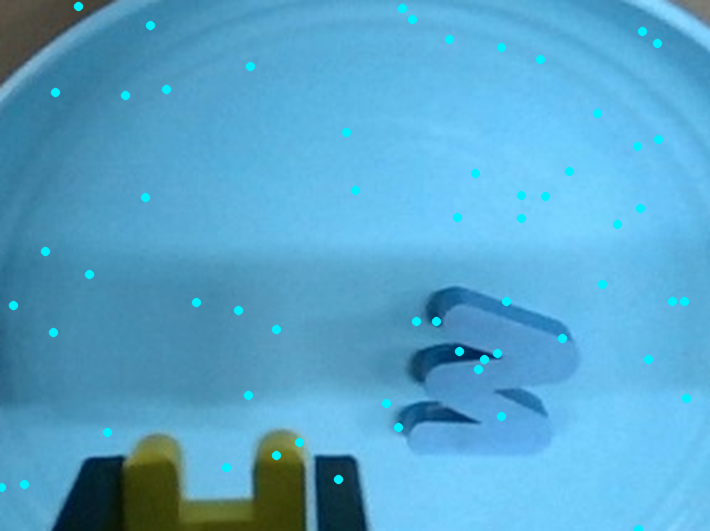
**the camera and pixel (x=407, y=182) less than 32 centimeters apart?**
yes

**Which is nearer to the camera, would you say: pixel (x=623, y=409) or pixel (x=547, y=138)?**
It's pixel (x=547, y=138).

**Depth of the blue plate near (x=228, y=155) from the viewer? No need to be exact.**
19 centimeters or so.

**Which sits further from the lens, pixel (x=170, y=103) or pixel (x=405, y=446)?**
Pixel (x=405, y=446) is the farther one.

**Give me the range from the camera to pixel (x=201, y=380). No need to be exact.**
Around 21 centimeters.

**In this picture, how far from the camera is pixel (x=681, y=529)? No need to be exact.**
I'd say 23 centimeters.

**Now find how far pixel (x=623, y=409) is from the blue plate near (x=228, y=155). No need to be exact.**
Estimated: 10 centimeters.

